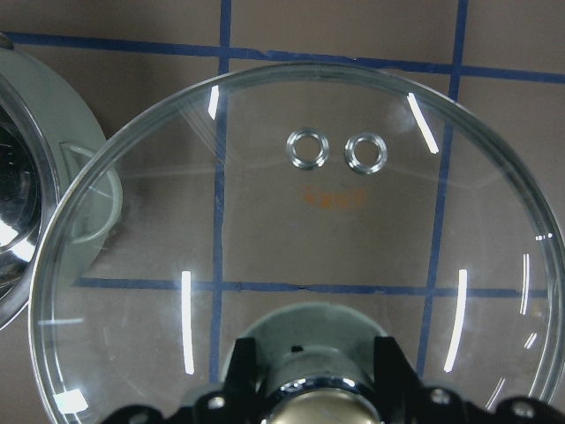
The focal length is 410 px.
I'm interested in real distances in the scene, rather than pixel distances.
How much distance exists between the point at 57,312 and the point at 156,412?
0.348 ft

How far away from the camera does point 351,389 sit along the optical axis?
12.8cm

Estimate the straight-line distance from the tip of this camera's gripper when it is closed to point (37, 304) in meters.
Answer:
0.13

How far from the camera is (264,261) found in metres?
0.44

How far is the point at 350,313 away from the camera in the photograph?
160 mm

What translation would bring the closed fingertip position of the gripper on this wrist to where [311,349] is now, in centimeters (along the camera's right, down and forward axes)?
(-0.3, -1.1, -1.6)

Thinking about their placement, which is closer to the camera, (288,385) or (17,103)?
(288,385)

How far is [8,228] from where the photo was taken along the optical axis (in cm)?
36.2

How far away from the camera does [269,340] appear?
0.487 ft

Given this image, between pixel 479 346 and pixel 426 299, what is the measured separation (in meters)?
0.08

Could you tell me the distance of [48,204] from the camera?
0.928 ft

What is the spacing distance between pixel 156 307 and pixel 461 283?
334mm

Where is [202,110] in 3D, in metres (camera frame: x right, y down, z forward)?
(-0.038, -0.044, 0.183)

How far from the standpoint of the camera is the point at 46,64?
38.3 centimetres

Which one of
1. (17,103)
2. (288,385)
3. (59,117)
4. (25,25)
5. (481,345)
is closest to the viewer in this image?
(288,385)

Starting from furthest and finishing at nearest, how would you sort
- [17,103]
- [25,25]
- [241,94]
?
[25,25], [17,103], [241,94]

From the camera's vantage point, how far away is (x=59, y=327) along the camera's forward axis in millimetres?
186

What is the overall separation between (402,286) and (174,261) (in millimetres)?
263

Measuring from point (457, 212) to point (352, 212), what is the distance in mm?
105

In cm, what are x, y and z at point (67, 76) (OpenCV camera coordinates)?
(-20.9, -12.6, 38.6)

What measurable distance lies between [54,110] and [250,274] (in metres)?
0.24

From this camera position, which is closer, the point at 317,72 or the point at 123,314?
the point at 317,72

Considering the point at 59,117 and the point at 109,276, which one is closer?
the point at 59,117

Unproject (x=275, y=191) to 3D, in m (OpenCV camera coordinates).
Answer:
(-0.013, -0.019, 0.440)

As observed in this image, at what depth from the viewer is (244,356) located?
14.0 centimetres

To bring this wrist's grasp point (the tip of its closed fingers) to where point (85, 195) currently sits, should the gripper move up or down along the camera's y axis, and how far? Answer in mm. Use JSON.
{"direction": "up", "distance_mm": 66}

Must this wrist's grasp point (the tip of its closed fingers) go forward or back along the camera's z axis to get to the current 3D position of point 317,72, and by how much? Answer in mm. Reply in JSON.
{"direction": "forward", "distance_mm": 71}
